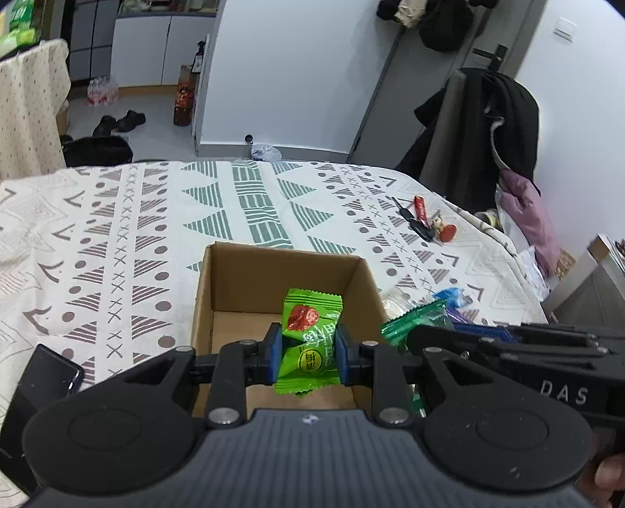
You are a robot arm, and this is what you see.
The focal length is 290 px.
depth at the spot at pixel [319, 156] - 1.70 m
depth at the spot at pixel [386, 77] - 1.38 m
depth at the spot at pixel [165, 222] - 0.40 m
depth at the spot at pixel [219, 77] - 1.16 m
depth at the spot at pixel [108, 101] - 1.64 m
